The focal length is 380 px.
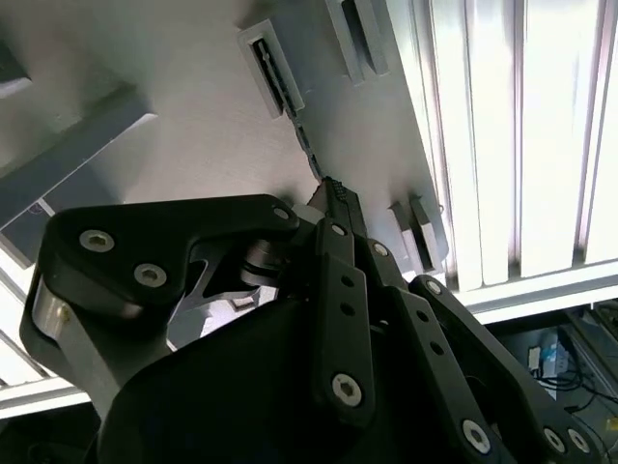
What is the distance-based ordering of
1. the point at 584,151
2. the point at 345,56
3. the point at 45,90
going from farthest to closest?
the point at 584,151, the point at 45,90, the point at 345,56

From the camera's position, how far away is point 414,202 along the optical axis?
204 millimetres

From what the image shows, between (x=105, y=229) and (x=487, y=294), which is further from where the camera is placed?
(x=487, y=294)

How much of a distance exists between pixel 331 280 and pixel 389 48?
12.0 centimetres

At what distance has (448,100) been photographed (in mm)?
184

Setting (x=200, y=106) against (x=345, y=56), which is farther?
(x=200, y=106)

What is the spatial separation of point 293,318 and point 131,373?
0.03 metres

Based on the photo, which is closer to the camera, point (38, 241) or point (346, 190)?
point (346, 190)

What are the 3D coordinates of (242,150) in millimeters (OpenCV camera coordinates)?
(-32, -39, 191)

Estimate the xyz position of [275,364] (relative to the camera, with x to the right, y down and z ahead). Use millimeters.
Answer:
(-6, 26, 73)

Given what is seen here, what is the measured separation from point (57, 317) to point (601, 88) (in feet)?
0.77

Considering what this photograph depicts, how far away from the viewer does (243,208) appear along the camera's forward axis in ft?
0.36

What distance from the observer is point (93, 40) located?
164 millimetres

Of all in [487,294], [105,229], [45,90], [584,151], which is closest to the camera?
[105,229]

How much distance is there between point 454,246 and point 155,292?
0.20 m

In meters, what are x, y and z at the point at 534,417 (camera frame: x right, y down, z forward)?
(0.049, 0.041, 0.082)

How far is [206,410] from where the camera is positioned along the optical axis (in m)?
0.06

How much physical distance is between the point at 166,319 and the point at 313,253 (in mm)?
46

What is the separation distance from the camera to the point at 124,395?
57 mm

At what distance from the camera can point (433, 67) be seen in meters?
0.17

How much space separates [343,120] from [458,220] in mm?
93

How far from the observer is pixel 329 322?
0.08m

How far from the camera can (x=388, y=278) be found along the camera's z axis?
11.4 centimetres
